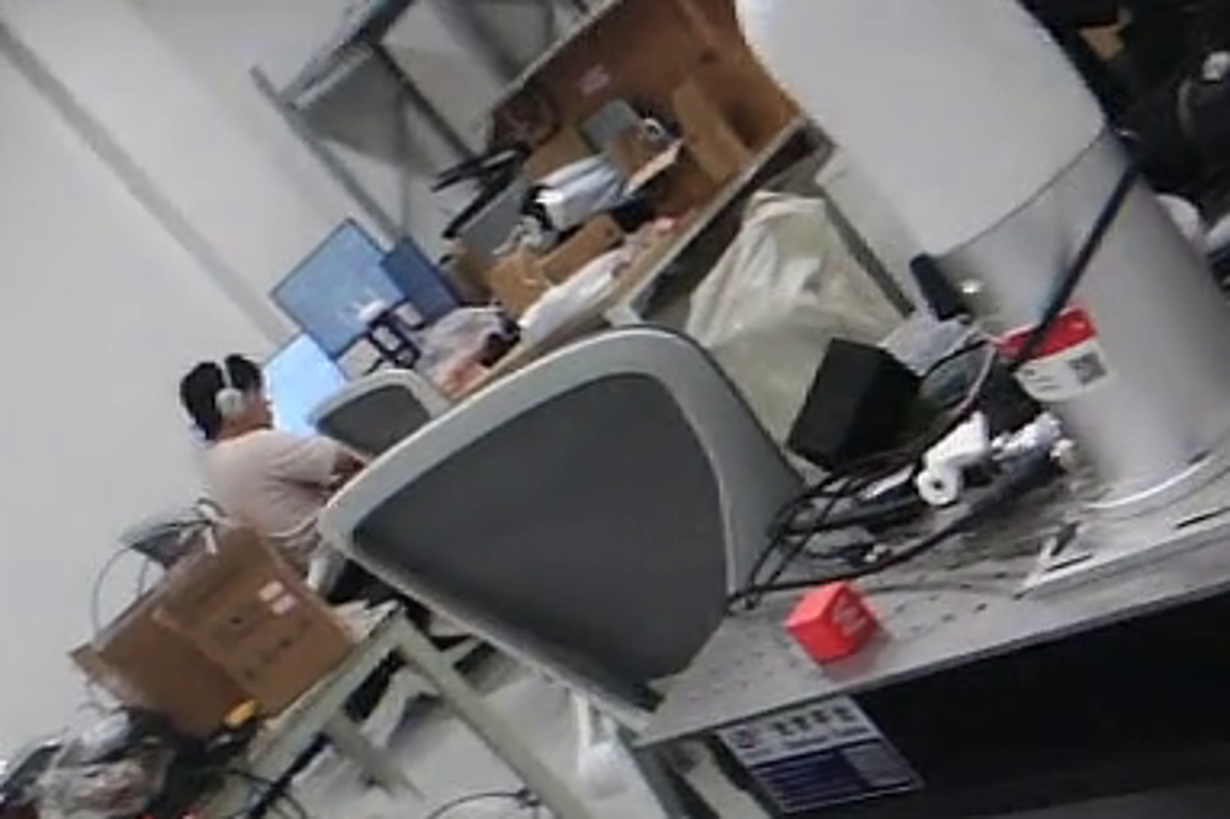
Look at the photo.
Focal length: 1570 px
Grasp planning: width of the box at x=232, y=631 in cm? Digits only.
33
What's the camera depth reading for the box at x=232, y=631 in cm? Digits only.
243
